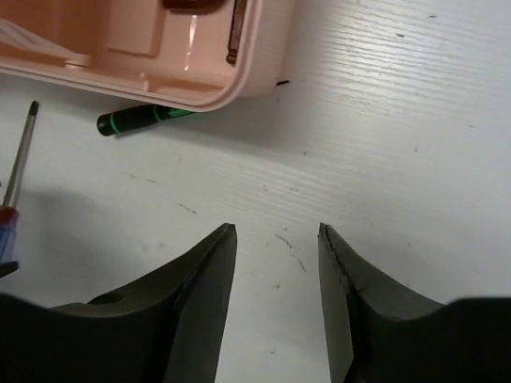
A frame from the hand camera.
The forward offset of the blue-handled screwdriver near column 6, row 214 from the gripper's fingertips along the approach axis is one hundred two millimetres.
The side of the gripper that the blue-handled screwdriver near column 6, row 214 is on is the left.
